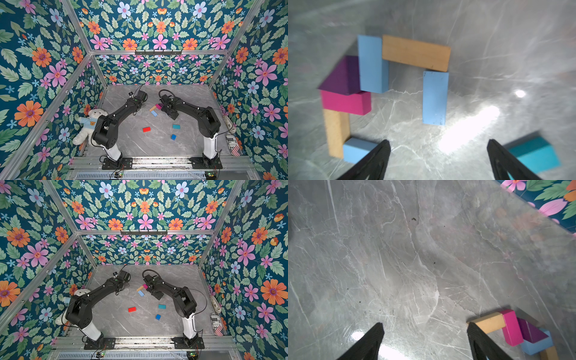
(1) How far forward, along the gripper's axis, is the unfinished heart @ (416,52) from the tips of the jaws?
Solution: 5.2 cm
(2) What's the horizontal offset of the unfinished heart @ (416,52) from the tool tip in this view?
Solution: Left by 2.0 cm
